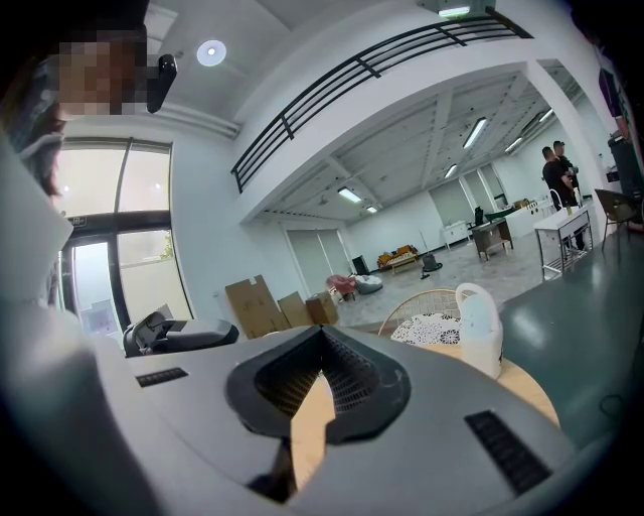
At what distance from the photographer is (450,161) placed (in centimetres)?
303.1

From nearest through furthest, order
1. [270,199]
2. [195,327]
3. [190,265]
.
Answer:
[195,327] < [190,265] < [270,199]

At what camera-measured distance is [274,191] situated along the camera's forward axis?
2151 millimetres

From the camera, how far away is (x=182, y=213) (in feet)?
6.065

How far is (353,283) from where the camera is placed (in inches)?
170.17

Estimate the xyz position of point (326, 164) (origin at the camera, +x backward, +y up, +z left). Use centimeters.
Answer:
(-230.8, 145.5, -7.3)

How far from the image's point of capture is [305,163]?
178.0 centimetres

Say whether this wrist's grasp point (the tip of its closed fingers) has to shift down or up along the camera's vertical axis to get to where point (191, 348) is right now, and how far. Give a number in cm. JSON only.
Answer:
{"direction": "down", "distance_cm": 3.9}

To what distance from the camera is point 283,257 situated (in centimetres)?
331.6

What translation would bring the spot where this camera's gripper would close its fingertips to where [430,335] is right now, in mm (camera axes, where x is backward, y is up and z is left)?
(-448, -316, -493)

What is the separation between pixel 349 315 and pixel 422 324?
275.3 cm

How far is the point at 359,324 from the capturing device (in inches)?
101.01

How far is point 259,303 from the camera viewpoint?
2.202 m

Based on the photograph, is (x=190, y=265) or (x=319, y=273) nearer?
(x=190, y=265)

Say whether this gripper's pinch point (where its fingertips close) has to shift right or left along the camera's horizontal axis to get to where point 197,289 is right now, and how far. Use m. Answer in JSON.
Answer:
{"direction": "left", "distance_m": 1.728}

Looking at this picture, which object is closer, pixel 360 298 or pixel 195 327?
pixel 195 327

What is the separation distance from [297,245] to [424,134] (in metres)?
3.611

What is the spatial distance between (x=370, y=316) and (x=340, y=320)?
695mm

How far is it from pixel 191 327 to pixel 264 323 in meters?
2.370

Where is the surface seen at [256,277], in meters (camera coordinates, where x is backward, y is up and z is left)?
(-2.357, -0.399, 1.076)

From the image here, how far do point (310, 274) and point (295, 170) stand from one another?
2605mm

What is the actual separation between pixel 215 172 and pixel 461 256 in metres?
6.293

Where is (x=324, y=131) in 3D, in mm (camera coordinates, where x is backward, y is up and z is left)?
(-1542, 1453, -29)

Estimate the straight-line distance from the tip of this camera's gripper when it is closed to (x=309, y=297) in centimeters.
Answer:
352.1

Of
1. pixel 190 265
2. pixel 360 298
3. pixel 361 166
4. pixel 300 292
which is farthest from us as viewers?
pixel 360 298

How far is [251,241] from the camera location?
2766 mm
